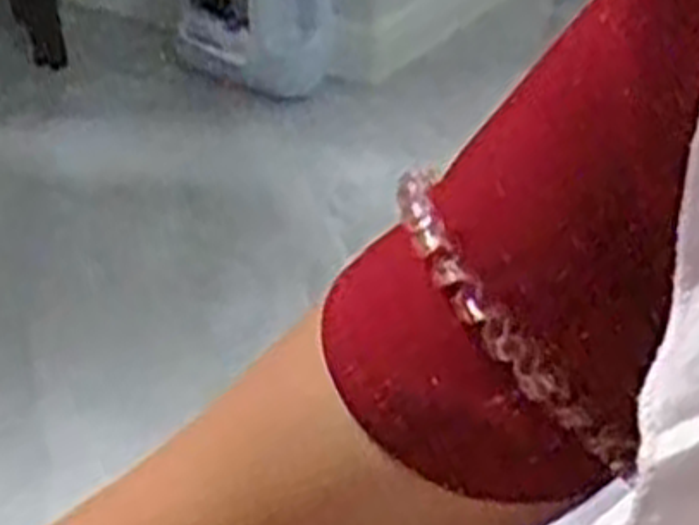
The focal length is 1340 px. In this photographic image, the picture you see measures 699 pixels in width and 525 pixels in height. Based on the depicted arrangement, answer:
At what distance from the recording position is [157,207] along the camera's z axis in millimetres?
1500

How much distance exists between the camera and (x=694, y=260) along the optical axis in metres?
0.21

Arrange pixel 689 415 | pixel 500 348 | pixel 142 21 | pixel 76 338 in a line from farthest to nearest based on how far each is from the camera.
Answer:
pixel 142 21 → pixel 76 338 → pixel 500 348 → pixel 689 415

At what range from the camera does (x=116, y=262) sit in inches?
58.98

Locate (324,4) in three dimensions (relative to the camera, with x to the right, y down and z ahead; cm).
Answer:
(-3.3, -34.2, 175.7)

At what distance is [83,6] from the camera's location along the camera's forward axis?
5.156ft

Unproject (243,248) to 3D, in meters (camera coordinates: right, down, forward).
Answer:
(-0.129, -0.017, 1.619)

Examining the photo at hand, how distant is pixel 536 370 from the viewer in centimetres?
25.9

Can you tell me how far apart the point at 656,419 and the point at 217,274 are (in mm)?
1430

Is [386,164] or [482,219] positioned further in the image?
[386,164]

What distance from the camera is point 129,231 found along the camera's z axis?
1.49 m

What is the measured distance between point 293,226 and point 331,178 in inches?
3.34

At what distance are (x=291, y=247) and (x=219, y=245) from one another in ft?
0.45

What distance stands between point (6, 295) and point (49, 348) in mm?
93

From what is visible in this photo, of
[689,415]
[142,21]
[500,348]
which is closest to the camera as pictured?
[689,415]

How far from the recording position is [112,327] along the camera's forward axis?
61.08 inches

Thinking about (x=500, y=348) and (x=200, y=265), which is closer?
(x=500, y=348)

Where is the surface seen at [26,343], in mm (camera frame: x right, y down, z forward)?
(-358, 90, 1472)

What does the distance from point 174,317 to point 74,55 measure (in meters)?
0.34

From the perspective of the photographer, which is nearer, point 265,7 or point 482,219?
point 482,219

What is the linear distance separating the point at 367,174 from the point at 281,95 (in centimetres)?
16.9

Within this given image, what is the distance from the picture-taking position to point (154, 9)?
67.19 inches

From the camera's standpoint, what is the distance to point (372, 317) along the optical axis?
0.928ft
